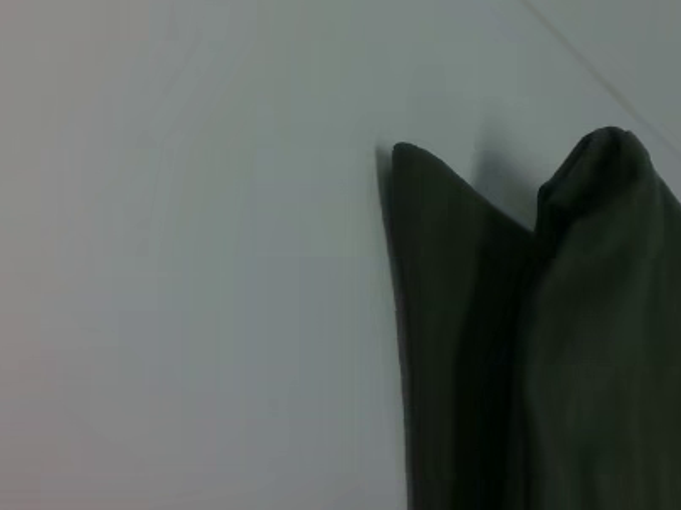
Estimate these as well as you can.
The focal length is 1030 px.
Question: State how much farther from the camera pixel (531, 70) is than pixel (328, 439).
A. 152 millimetres B. 284 millimetres
Answer: A.

Question: Compute the depth of pixel (419, 330) in camera coordinates.
A. 149 millimetres B. 256 millimetres C. 51 millimetres D. 87 millimetres
Answer: B.

Question: Depth of pixel (75, 196) from the viewer?
A. 933 millimetres B. 429 millimetres C. 197 millimetres
Answer: C.

Question: I need to know which is nearer the camera, pixel (472, 473) or pixel (217, 441).
A. pixel (217, 441) B. pixel (472, 473)
Answer: A.

Question: Straight-line distance, pixel (328, 439) to pixel (75, 196)?
A. 130 millimetres B. 74 millimetres
Answer: B.

